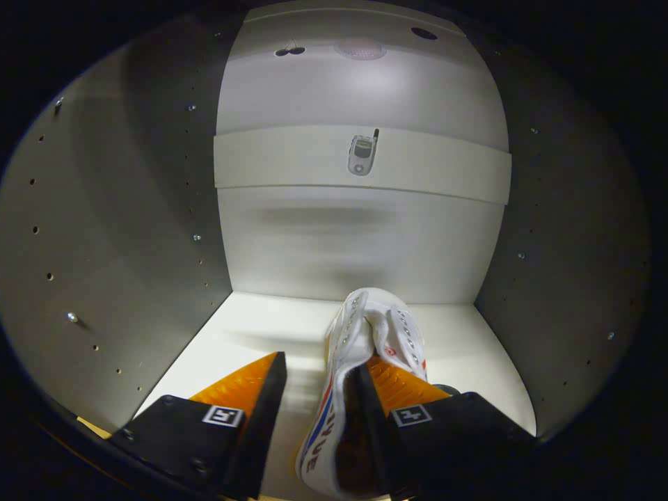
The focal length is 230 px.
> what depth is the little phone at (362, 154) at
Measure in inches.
It's roughly 8.4 inches from the lens.
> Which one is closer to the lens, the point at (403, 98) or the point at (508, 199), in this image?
Pretty sure it's the point at (403, 98).
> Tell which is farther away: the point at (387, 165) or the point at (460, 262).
That's the point at (460, 262).
